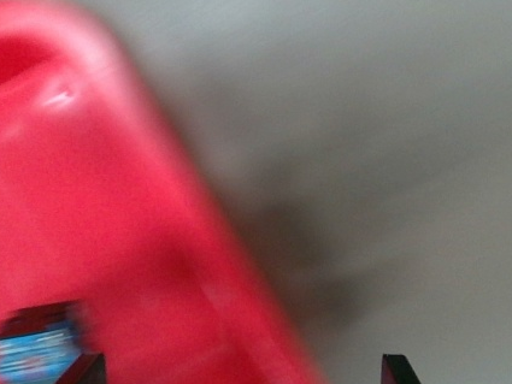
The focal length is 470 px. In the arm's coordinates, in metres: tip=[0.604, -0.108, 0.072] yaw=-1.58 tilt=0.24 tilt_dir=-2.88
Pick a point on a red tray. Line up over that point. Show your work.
Red tray: pixel (5, 195)
Where the gripper would land: (244, 296)
Error right in the picture ≈ -0.108 m
Error up in the picture ≈ 0.043 m
Picture right, in the arm's axes = (cos(yaw), sin(yaw)) = (cos(-1.58), sin(-1.58)) = (-0.009, -1.000)
Picture up, in the arm's axes = (-sin(yaw), cos(yaw)) = (1.000, -0.009)
Move = error right × picture right + error up × picture up = -0.108 × (-0.009, -1.000) + 0.043 × (1.000, -0.009) = (0.044, 0.108) m
New position = tip + move = (0.604, -0.108) + (0.044, 0.108) = (0.648, 0.000) m
Distance to move = √(0.044² + 0.108²) = 0.117 m
Lined up to begin with (within 0.02 m)? 0.117 ≥ 0.02, so no
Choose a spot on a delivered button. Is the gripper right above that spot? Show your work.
Delivered button: pixel (35, 342)
Where the gripper would land: (244, 296)
Error right in the picture ≈ -0.100 m
Error up in the picture ≈ -0.024 m
Picture right, in the arm's axes = (cos(yaw), sin(yaw)) = (cos(-1.58), sin(-1.58)) = (-0.009, -1.000)
Picture up, in the arm's axes = (-sin(yaw), cos(yaw)) = (1.000, -0.009)
Move = error right × picture right + error up × picture up = -0.100 × (-0.009, -1.000) + (-0.024) × (1.000, -0.009) = (-0.023, 0.100) m
New position = tip + move = (0.604, -0.108) + (-0.023, 0.100) = (0.581, -0.008) m
Distance to move = √((-0.023)² + 0.100²) = 0.103 m
Lined up (within 0.02 m)? 0.103 ≥ 0.02, so no
